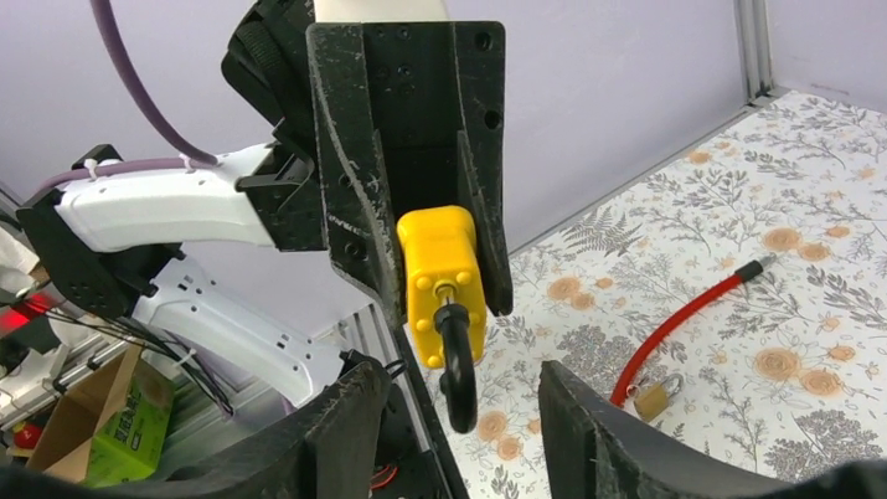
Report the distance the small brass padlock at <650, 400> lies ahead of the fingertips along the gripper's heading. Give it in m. Around 0.185m to go.
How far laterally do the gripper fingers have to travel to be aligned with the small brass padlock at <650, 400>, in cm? Close to 18.8cm right.
